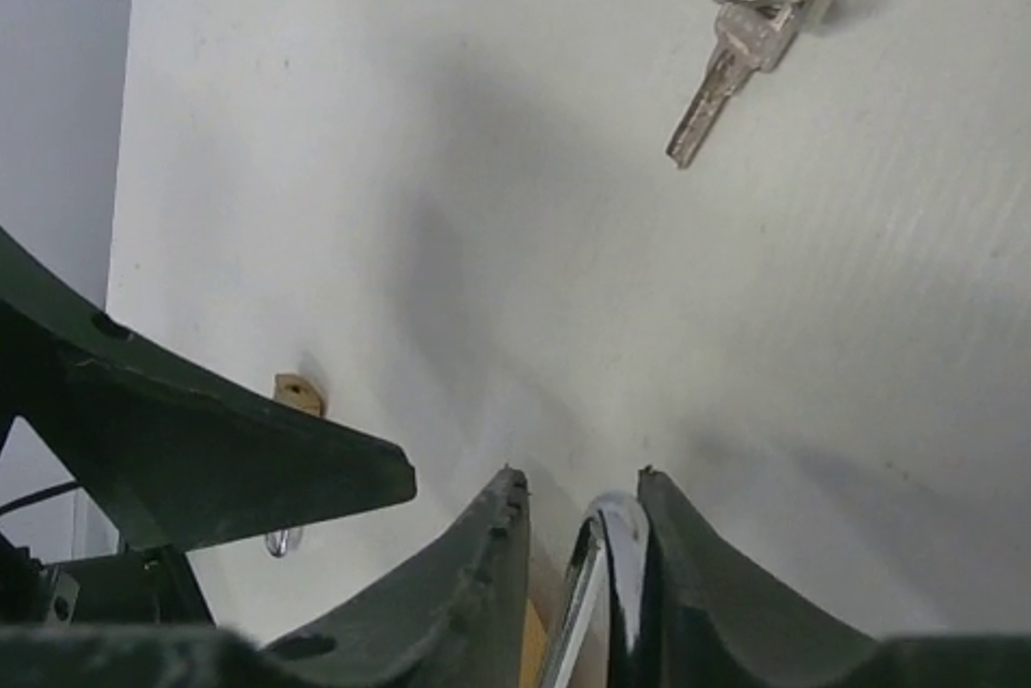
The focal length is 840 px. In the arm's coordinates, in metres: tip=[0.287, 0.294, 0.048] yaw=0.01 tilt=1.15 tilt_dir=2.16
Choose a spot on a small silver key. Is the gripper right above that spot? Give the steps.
Small silver key: at (753, 35)
Going straight down, the gripper lands at: (702, 476)
Offset right in the image ≈ 0.016 m
Offset up in the image ≈ 0.082 m
Image right, in the arm's axes = (cos(yaw), sin(yaw)) = (cos(0.01), sin(0.01)) = (1.000, 0.010)
Image up, in the arm's axes = (-sin(yaw), cos(yaw)) = (-0.010, 1.000)
Move = offset right × image right + offset up × image up = 0.016 × (1.000, 0.010) + 0.082 × (-0.010, 1.000) = (0.015, 0.082) m
Goal = tip + move = (0.287, 0.294) + (0.015, 0.082) = (0.302, 0.376) m
Distance to move = √(0.015² + 0.082²) = 0.083 m
Lined up (within 0.02 m)? 0.083 ≥ 0.02, so no
